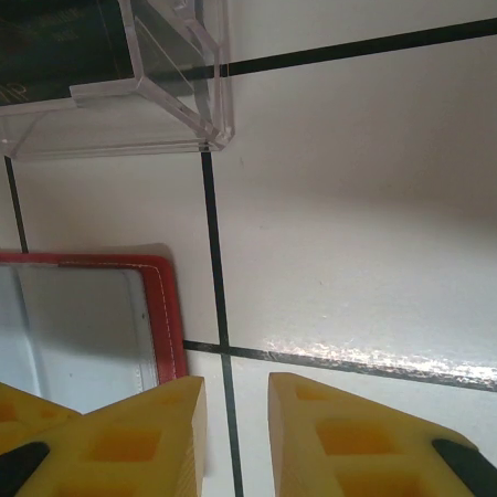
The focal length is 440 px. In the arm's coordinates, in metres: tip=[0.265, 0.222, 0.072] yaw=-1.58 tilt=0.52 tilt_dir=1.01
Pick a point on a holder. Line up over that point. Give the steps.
Holder: at (51, 320)
Going straight down, the gripper lands at: (314, 305)
Error right in the picture ≈ -0.115 m
Error up in the picture ≈ -0.021 m
Picture right, in the arm's axes = (cos(yaw), sin(yaw)) = (cos(-1.58), sin(-1.58)) = (-0.009, -1.000)
Picture up, in the arm's axes = (-sin(yaw), cos(yaw)) = (1.000, -0.009)
Move = error right × picture right + error up × picture up = -0.115 × (-0.009, -1.000) + (-0.021) × (1.000, -0.009) = (-0.020, 0.115) m
New position = tip + move = (0.265, 0.222) + (-0.020, 0.115) = (0.245, 0.337) m
Length of the move = √((-0.020)² + 0.115²) = 0.117 m
Lined up to begin with (within 0.02 m)? 0.117 ≥ 0.02, so no
